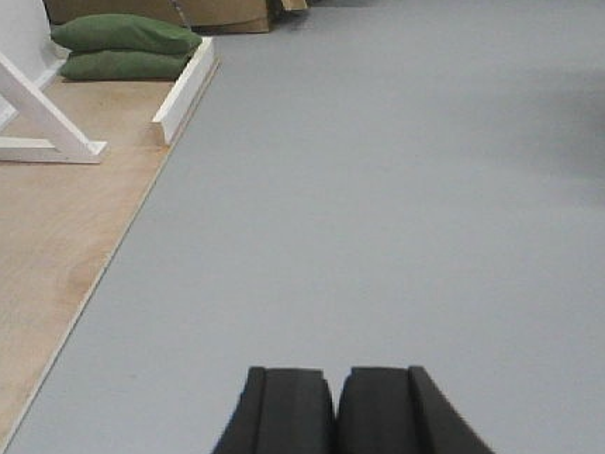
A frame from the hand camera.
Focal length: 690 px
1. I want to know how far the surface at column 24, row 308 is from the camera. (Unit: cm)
150.9 cm
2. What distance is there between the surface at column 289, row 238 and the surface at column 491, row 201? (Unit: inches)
21.1 in
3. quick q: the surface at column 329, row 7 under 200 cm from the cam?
nope
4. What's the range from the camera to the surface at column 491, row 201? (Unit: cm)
177.3 cm
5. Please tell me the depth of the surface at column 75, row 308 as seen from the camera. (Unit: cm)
150.4 cm
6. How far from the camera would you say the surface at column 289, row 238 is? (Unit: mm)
1690 mm
